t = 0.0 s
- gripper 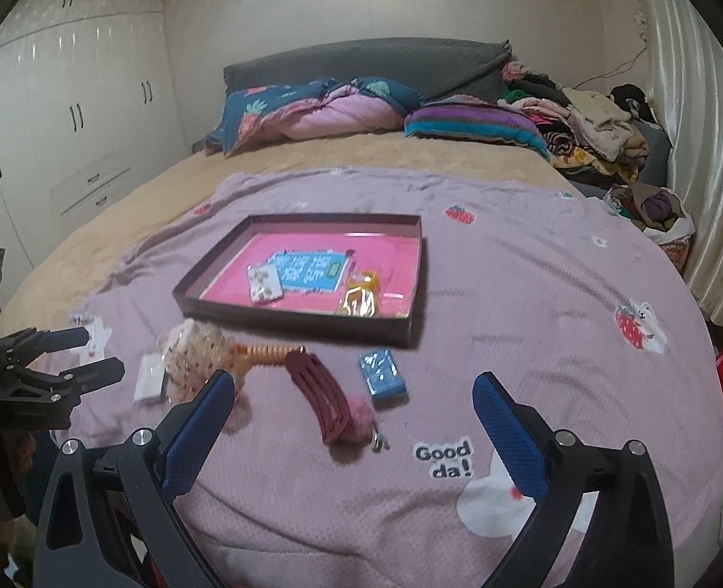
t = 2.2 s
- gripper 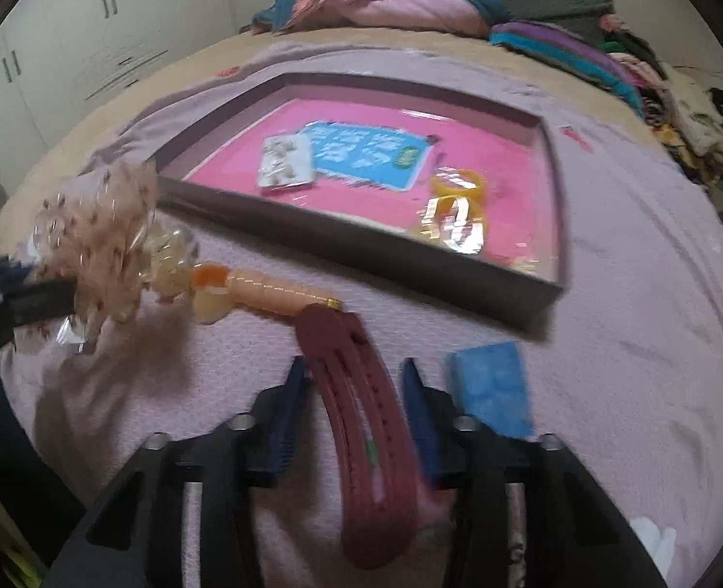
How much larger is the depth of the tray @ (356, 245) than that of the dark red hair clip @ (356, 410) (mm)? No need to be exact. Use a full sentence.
Seen from the camera, the tray @ (356, 245) lies further off than the dark red hair clip @ (356, 410) by about 38 mm.

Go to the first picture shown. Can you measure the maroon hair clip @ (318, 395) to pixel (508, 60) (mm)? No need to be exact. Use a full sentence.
The distance separating the maroon hair clip @ (318, 395) and pixel (508, 60) is roughly 2265 mm.

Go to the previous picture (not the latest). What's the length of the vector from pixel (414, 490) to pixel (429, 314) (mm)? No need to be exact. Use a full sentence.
A string stretched from pixel (414, 490) to pixel (429, 314) would measure 191 mm.

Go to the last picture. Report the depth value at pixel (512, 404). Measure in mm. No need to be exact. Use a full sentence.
The image puts pixel (512, 404) at a depth of 99 mm.

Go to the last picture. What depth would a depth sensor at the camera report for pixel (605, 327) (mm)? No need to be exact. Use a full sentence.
Pixel (605, 327) sits 133 mm from the camera.

